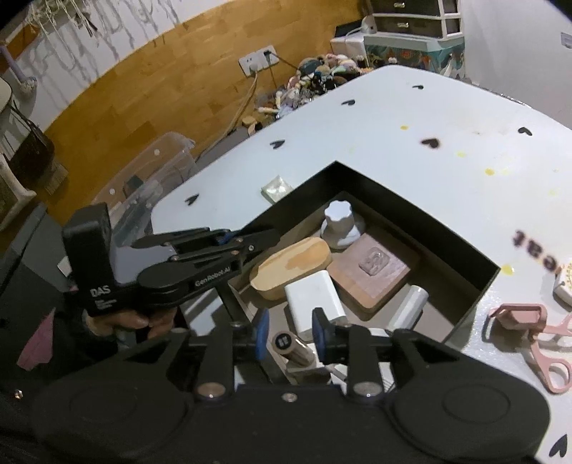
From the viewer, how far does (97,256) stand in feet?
0.51

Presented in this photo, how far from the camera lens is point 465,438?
1.30 inches

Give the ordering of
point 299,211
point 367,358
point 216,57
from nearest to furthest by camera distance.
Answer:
point 367,358 → point 299,211 → point 216,57

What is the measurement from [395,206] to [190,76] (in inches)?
38.33

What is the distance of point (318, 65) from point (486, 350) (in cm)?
108.9

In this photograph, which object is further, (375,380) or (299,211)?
(299,211)

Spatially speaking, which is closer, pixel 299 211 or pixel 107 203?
pixel 299 211

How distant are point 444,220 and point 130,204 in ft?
2.30

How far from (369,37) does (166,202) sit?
100.9 cm

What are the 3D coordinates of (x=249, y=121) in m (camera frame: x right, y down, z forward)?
(-0.171, -0.515, 0.992)

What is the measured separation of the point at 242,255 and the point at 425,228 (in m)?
0.16

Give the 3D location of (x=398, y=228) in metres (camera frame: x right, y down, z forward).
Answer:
(0.103, -0.018, 0.242)

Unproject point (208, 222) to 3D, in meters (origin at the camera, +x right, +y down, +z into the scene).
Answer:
(-0.121, -0.037, 0.373)

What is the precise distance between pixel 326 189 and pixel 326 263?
0.268ft

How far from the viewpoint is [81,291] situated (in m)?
0.16

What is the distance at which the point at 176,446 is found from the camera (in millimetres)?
36

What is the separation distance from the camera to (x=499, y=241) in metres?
0.22

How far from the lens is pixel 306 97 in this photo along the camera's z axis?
858mm

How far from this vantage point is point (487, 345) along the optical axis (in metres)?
0.17

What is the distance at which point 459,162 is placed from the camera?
0.964 ft

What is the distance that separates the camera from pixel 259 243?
26.0cm

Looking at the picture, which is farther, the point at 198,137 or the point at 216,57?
the point at 198,137

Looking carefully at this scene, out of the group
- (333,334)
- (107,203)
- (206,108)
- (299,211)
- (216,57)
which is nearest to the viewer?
(333,334)
